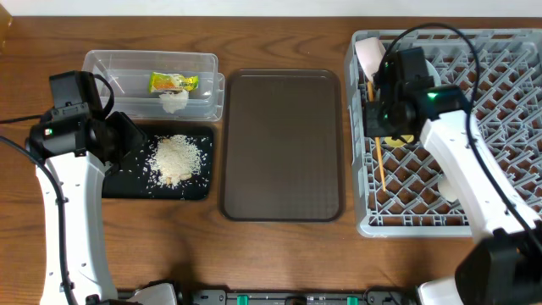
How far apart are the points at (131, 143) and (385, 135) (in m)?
0.455
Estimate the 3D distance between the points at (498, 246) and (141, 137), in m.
0.541
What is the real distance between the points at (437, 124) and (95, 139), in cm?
44.4
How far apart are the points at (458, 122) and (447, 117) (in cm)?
1.5
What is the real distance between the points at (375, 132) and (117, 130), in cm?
45.6
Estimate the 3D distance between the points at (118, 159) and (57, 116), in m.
0.151
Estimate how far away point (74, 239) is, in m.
0.420
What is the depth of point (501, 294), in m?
0.429
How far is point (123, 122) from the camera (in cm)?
65.6
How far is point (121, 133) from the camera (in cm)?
65.6
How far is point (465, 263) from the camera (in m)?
0.466
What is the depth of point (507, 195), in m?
0.448
